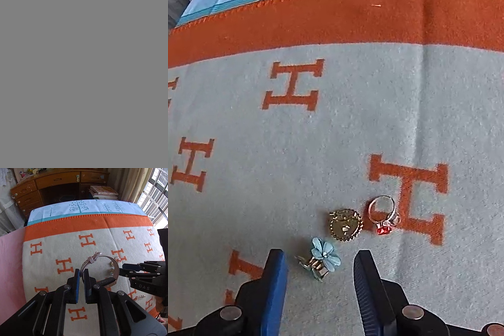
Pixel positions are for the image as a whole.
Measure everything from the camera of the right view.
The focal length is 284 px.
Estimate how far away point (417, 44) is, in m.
0.17
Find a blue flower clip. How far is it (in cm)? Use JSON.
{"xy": [322, 259], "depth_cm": 15.2}
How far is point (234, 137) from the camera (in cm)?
21.1
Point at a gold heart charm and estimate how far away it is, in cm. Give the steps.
Position in the image: (345, 224)
Edges: (327, 225), (361, 225)
Size in the image = 361 - 327 = 34 px
True size ~ 2.0 cm
Distance = focal length * true size / size in the image = 284 * 2.0 / 34 = 16.7 cm
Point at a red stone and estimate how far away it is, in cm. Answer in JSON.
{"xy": [384, 215], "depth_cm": 15.4}
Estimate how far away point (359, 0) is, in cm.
19.9
